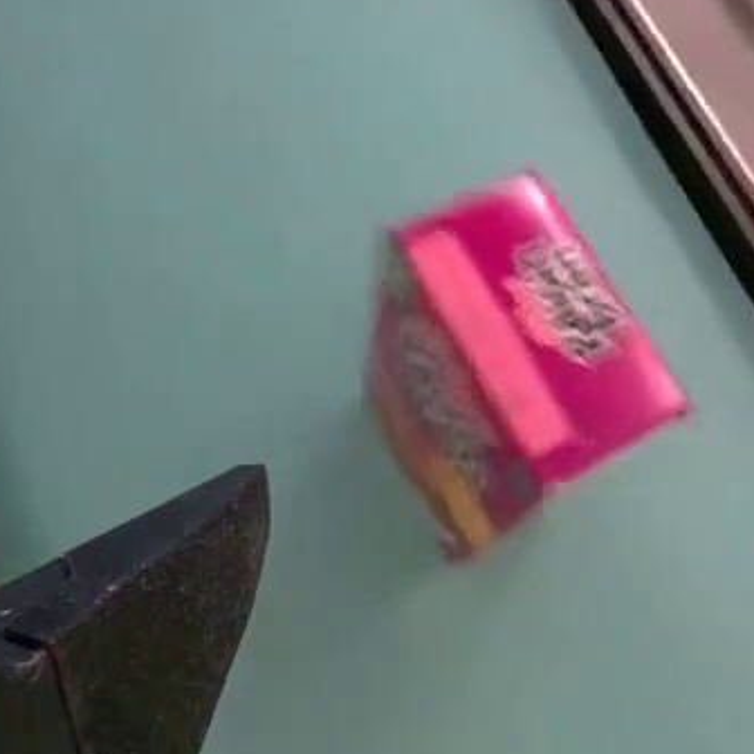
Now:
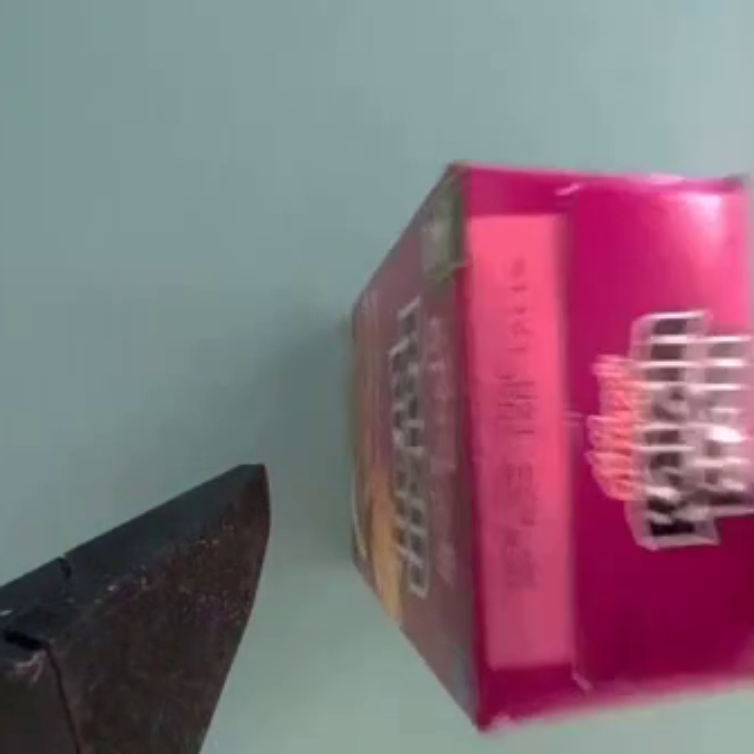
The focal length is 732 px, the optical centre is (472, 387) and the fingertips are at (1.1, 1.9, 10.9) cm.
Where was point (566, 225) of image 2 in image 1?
[459, 234]
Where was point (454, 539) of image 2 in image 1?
[482, 417]
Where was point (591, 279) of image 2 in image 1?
[483, 248]
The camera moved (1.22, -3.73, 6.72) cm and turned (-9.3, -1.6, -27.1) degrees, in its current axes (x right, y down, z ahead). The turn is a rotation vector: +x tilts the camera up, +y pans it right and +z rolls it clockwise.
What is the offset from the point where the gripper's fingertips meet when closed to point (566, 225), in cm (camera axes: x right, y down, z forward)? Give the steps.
Match in image 1: (459, 234)
Lens distortion: small
Without the rotation = (459, 234) rotated by (9.3, 1.6, 27.1) degrees = (582, 125)
Disparity in y = 125 − 225 = -100 px
Pixels from centre = 125 − 387 = -262 px
Depth = (focal length × move down − pixels from centre × move ahead) ÷ disparity = (732 × (-3.73) − (-262) × 6.72) ÷ (-100) = (-2730.36 − (-1760.64)) ÷ (-100) = -969.72 ÷ (-100) = 9.7 cm
Right of the camera = (x − centre x) × depth ÷ focal length = (566 − 472) × 9.7 ÷ 732 = 1.2 cm
Down from the camera = (y − centre y) × depth ÷ focal length = (225 − 387) × 9.7 ÷ 732 = -2.1 cm
From the fingertips = (right, down, depth) − fingertips = (1.2, -2.1, 9.7) − (1.1, 1.9, 10.9) = (0.1, -4.0, -1.2) cm
Is that point where the fingertips would close? no
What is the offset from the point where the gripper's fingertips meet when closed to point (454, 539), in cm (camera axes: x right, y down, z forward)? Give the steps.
Match in image 1: (482, 417)
Lens distortion: small
Without the rotation = (482, 417) rotated by (9.3, 1.6, 27.1) degrees = (515, 308)
Disparity in y = 308 − 539 = -231 px
Pixels from centre = 308 − 387 = -79 px
Depth = (focal length × move down − pixels from centre × move ahead) ÷ disparity = (732 × (-3.73) − (-79) × 6.72) ÷ (-231) = (-2730.36 − (-530.88)) ÷ (-231) = -2199.48 ÷ (-231) = 9.5 cm
Right of the camera = (x − centre x) × depth ÷ focal length = (454 − 472) × 9.5 ÷ 732 = -0.2 cm
Down from the camera = (y − centre y) × depth ÷ focal length = (539 − 387) × 9.5 ÷ 732 = 2.0 cm
From the fingertips = (right, down, depth) − fingertips = (-0.2, 2.0, 9.5) − (1.1, 1.9, 10.9) = (-1.3, 0.1, -1.4) cm
Is that point where the fingertips would close? yes
